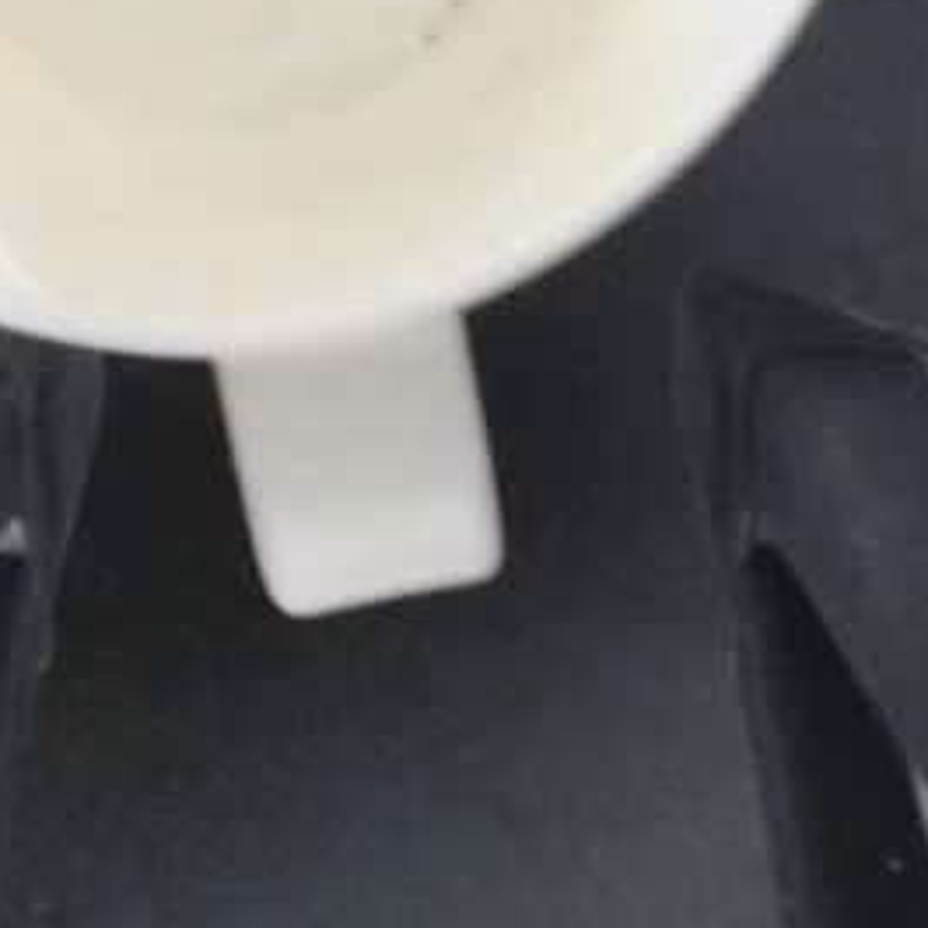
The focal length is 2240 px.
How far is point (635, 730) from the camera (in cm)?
21.5
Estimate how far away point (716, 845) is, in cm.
21.7
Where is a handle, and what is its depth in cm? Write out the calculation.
Pixel: (362, 453)
Endpoints: (244, 494), (488, 445)
Size in pixels = √((488 − 244)² + (494 − 445)²) = 249 px
Real size ≈ 1.7 cm
Depth = focal length × real size ÷ size in pixels = 2240 × 1.7 ÷ 249 = 15.3 cm
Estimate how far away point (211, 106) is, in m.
0.197
